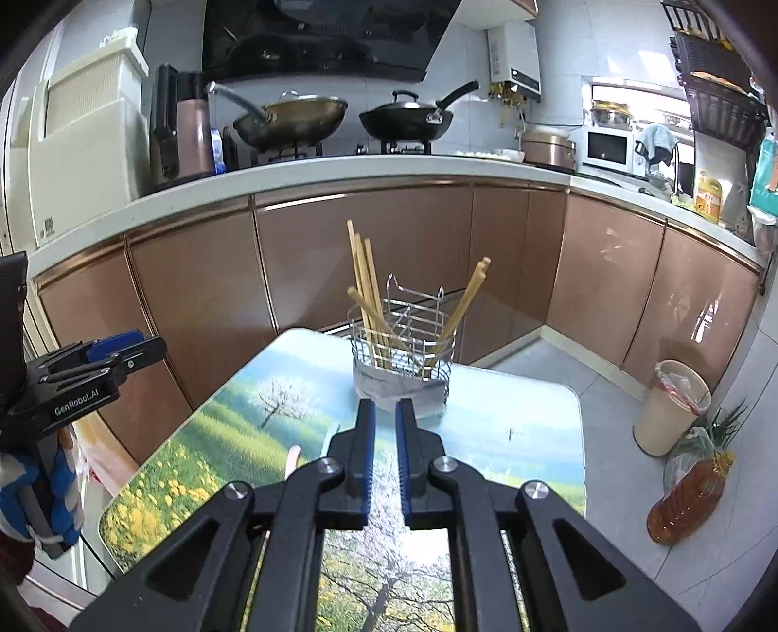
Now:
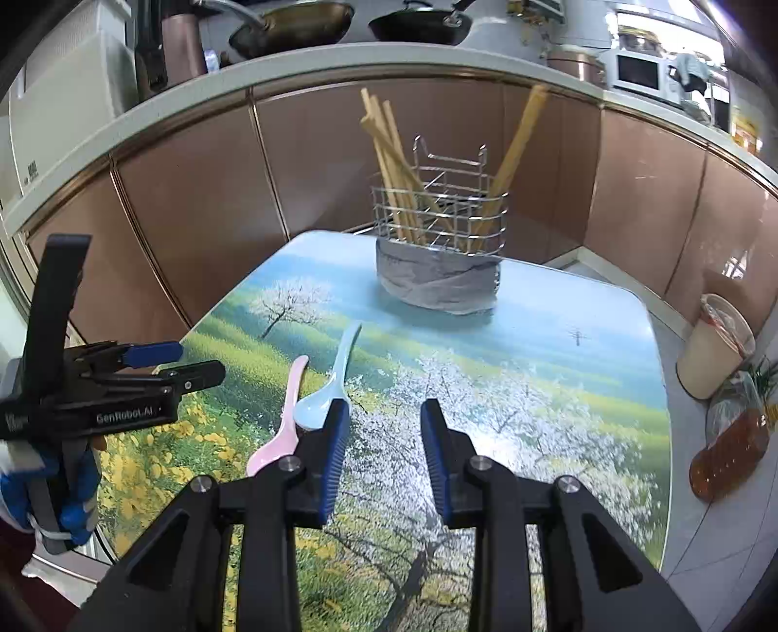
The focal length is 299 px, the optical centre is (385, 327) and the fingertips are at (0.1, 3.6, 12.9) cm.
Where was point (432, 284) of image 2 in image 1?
[394, 398]
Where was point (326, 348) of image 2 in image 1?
[313, 441]
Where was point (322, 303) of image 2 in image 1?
[309, 401]
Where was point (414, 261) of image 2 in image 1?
[381, 380]
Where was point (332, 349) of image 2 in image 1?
[319, 442]
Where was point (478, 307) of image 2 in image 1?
[430, 413]
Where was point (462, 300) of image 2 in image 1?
[418, 409]
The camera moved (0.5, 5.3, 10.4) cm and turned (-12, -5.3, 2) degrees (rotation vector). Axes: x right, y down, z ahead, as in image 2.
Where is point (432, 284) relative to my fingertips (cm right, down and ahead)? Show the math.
Same point in image 1: (394, 398)
Lens distortion: small
With the camera's turn undone = (394, 398) rotated by (12, 5.3, -2) degrees = (423, 334)
Parallax in y = 334 - 284 = 50 px
Pixels from centre = 334 - 327 = 7 px
Depth = (focal length * move down - pixels from centre * move ahead) / parallax = (299 * 5.3 - 7 * 10.4) / 50 = (1584.7 - 72.8) / 50 = 1511.9 / 50 = 30.2 cm
Right of the camera = (x - centre x) * depth / focal length = (432 - 385) * 30.2 / 299 = 4.7 cm
Down from the camera = (y - centre y) * depth / focal length = (284 - 327) * 30.2 / 299 = -4.3 cm
From the fingertips = (right, down, depth) - fingertips = (4.7, -4.3, 30.2) - (0.1, 3.6, 12.9) = (4.6, -7.9, 17.3) cm
Between the fingers? no
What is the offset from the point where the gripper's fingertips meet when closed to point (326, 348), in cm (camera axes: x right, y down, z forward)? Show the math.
Same point in image 1: (313, 441)
Lens distortion: too large to triangulate
Depth ~ 31.5 cm
Right of the camera = (x - centre x) * depth / focal length = (326 - 385) * 31.5 / 299 = -6.2 cm
Down from the camera = (y - centre y) * depth / focal length = (348 - 327) * 31.5 / 299 = 2.2 cm
From the fingertips = (right, down, depth) - fingertips = (-6.2, 2.2, 31.5) - (0.1, 3.6, 12.9) = (-6.3, -1.4, 18.6) cm
Between the fingers? no
